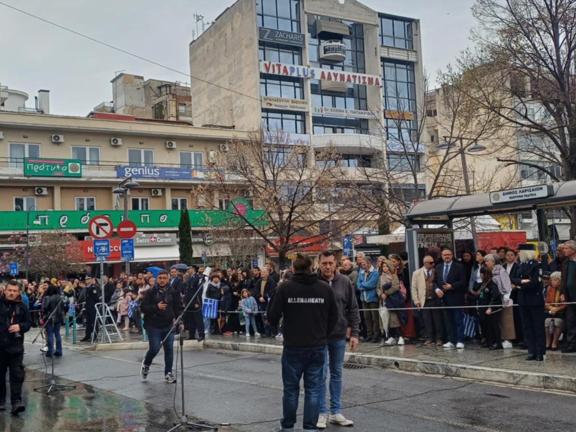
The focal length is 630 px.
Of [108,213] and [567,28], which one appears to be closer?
[567,28]

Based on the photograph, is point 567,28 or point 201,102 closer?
point 567,28

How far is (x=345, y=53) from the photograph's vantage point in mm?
60660

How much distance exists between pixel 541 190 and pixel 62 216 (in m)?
36.2

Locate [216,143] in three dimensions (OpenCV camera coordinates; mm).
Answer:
(-5921, -5941, 51891)

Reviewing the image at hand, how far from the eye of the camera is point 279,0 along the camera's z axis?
57.3 meters

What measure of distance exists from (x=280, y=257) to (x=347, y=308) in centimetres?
2060

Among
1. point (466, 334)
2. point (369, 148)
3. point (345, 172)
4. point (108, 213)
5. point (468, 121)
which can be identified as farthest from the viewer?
point (369, 148)

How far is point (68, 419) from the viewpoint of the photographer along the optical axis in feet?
24.9

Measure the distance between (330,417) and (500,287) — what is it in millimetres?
5640

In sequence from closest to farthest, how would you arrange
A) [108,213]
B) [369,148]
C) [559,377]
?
[559,377] → [108,213] → [369,148]

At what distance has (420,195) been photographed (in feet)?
115

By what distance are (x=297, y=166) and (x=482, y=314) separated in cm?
1764

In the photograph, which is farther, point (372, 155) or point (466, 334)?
point (372, 155)

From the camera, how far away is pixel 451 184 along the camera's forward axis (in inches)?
1226

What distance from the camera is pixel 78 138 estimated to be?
46.3 m

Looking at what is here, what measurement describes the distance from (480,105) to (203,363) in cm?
1490

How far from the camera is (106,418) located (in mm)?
7582

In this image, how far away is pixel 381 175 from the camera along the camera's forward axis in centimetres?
2874

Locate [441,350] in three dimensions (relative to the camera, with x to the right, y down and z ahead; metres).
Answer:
(2.85, 2.49, 11.80)

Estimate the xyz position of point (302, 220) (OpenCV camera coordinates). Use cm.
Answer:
(64, 18, 2816)

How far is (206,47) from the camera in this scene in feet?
207

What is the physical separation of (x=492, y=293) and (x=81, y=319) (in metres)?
17.5
